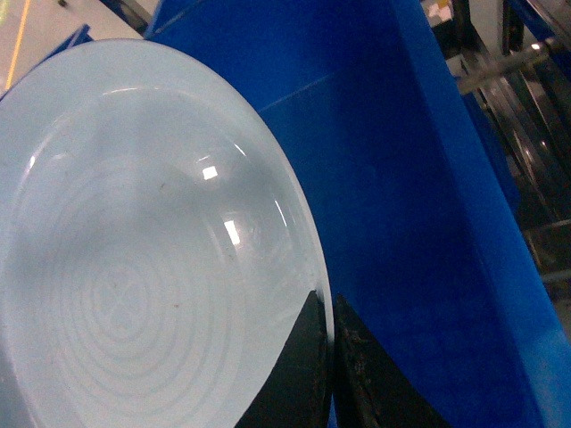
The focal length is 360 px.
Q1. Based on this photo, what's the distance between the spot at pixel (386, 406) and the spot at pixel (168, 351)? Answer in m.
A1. 0.089 m

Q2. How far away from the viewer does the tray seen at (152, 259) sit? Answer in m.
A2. 0.131 m

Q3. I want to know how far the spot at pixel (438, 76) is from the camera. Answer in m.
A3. 0.180 m

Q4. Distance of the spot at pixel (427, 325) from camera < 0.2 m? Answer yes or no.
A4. No

